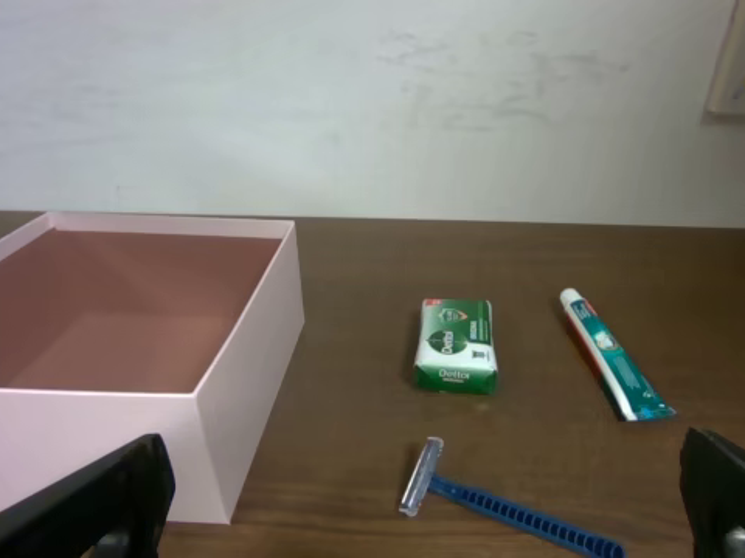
Tell me which way the toothpaste tube at (640, 405) should move sideways to be centred in the frame. -> left
in this photo, which way does the blue razor at (498, 509) have to slide to end up at the toothpaste tube at (640, 405): right or left? -> right
Relative to the blue razor at (498, 509), where is the green soap pack at (457, 358) along the camera's left/right, up/down and forward/back axes? I need it in inches. -> left by 0.6 inches, up by 2.7 inches, forward by 3.0 inches
To reach the toothpaste tube at (640, 405) in this image, which way should the blue razor at (498, 509) go vertically? -> up
